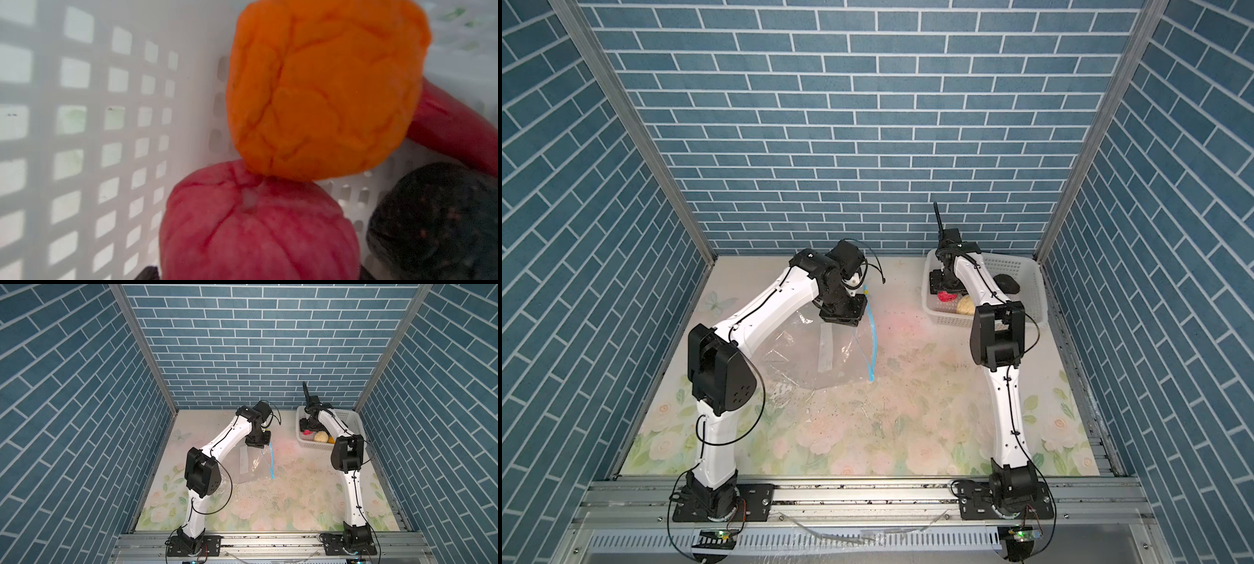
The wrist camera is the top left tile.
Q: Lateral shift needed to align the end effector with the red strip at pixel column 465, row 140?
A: 9.1 cm right.
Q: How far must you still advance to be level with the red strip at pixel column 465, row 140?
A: About 3.0 cm.
